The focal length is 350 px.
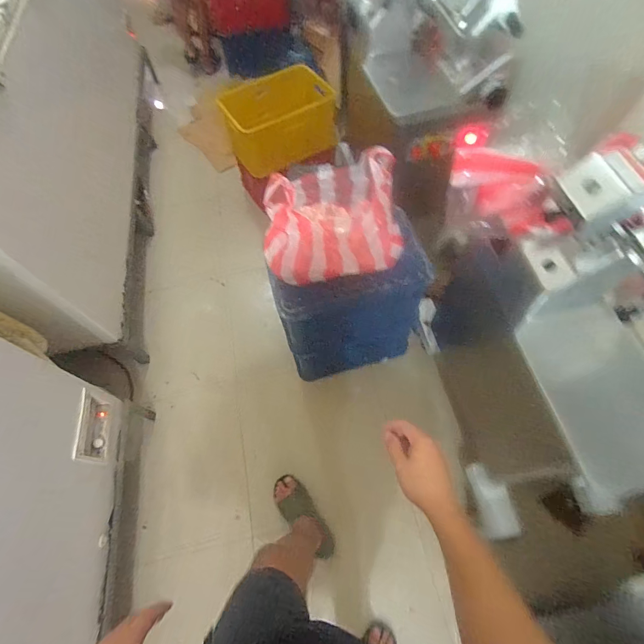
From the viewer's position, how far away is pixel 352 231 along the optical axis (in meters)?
0.971

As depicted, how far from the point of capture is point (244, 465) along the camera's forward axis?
55.64 inches

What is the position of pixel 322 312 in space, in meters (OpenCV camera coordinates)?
(0.001, -0.030, 1.112)

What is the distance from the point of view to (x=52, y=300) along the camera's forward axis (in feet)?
3.710

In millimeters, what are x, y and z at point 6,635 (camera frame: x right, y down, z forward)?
(-737, 734, 828)

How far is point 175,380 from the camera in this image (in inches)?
62.24

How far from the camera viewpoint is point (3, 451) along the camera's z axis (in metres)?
0.822

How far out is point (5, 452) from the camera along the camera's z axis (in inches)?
32.63

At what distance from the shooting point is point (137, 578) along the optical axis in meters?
1.206

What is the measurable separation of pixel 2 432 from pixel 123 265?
898mm

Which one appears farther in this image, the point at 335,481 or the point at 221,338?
the point at 221,338

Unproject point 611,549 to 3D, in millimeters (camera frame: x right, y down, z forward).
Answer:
(826, 648, 1008)

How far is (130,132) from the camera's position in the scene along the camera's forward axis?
6.539 feet

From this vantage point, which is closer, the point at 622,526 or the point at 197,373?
the point at 622,526

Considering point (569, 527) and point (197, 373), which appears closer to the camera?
point (569, 527)

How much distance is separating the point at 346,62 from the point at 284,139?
1.357 feet

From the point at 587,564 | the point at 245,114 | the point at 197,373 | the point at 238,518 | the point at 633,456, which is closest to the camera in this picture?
the point at 633,456

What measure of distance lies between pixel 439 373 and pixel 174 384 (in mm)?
1137

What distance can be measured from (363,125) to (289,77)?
0.430 metres

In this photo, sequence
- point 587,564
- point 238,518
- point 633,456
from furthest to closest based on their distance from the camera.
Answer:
point 238,518 > point 587,564 > point 633,456

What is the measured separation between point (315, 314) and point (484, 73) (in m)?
0.908

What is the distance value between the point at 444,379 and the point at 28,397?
51.77 inches

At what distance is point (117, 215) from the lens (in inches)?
60.82
